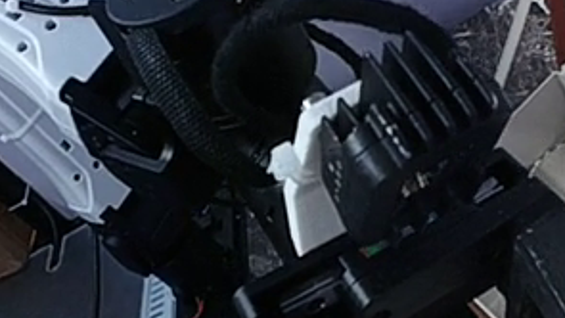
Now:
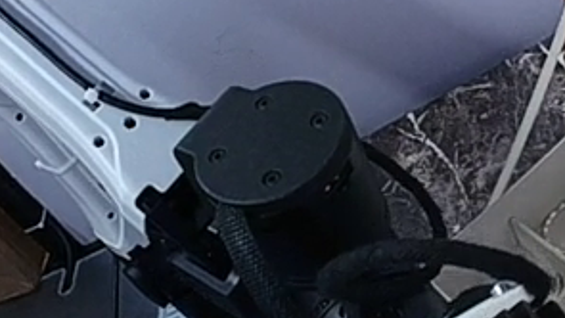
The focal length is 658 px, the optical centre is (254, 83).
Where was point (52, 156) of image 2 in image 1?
[10, 120]
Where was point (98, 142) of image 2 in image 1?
moved
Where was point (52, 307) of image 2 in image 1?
[41, 284]
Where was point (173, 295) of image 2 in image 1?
[152, 264]
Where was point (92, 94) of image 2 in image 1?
moved
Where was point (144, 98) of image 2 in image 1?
moved
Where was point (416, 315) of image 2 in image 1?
moved
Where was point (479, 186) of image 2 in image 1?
hidden
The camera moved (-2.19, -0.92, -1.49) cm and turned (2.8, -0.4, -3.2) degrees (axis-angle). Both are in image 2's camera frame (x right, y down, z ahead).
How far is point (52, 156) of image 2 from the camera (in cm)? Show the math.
In image 1: (10, 120)
Lens distortion: too large to triangulate
Estimated depth ≈ 45.4 cm
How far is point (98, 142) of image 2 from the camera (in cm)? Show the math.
In image 1: it moved, so can't triangulate
Estimated depth ≈ 31.9 cm
